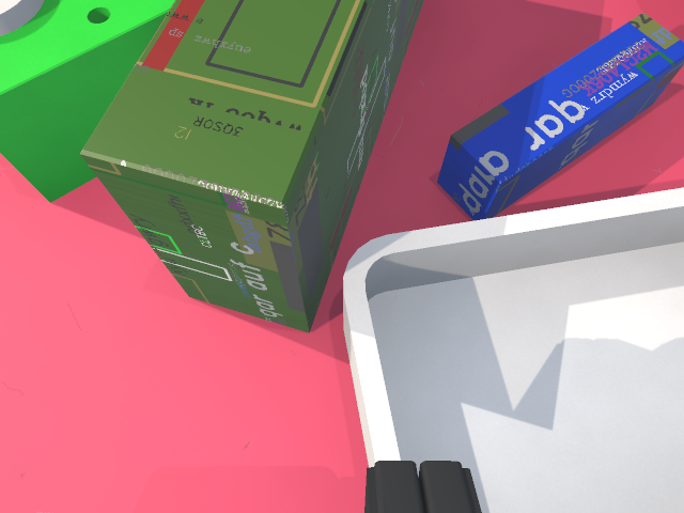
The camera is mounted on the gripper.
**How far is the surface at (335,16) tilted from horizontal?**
0 degrees

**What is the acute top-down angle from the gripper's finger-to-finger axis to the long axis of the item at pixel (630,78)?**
37 degrees

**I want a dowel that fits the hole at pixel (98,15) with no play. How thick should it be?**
0.8 cm

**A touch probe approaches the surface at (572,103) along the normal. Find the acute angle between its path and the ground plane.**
90 degrees

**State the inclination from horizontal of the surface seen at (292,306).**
90 degrees

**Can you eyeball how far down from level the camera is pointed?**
65 degrees

